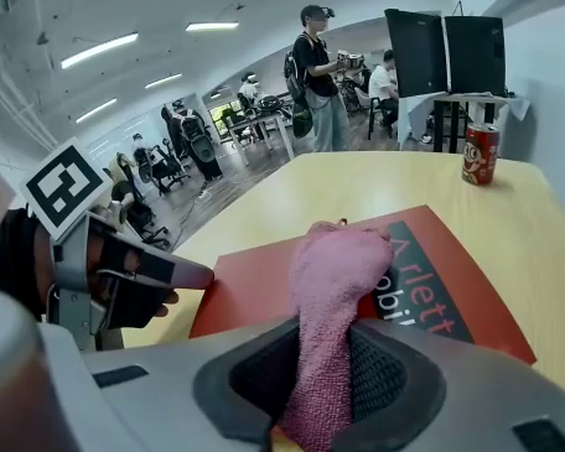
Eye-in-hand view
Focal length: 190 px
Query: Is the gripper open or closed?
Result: Closed around something
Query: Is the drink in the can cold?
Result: Can't tell from a photo
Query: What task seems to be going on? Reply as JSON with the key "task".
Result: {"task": "picking up or placing a pink cloth with a gripper"}
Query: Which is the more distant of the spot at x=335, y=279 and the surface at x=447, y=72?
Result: the surface at x=447, y=72
